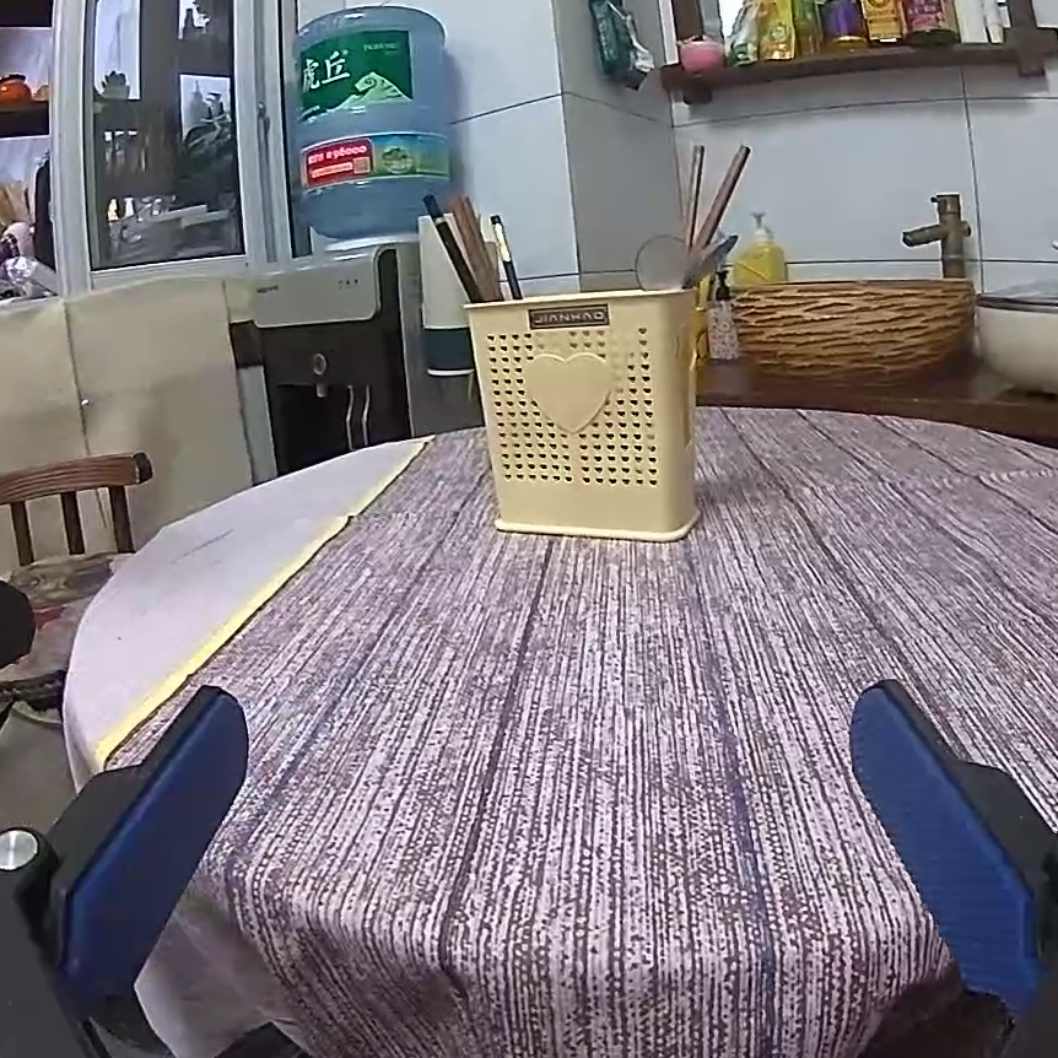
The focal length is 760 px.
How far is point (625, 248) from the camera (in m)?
1.28
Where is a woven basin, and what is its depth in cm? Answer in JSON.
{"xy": [808, 327], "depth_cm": 95.4}
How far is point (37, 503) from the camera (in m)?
0.88
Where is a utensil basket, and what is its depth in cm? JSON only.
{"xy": [583, 377], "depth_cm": 46.1}
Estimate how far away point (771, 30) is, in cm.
116.0
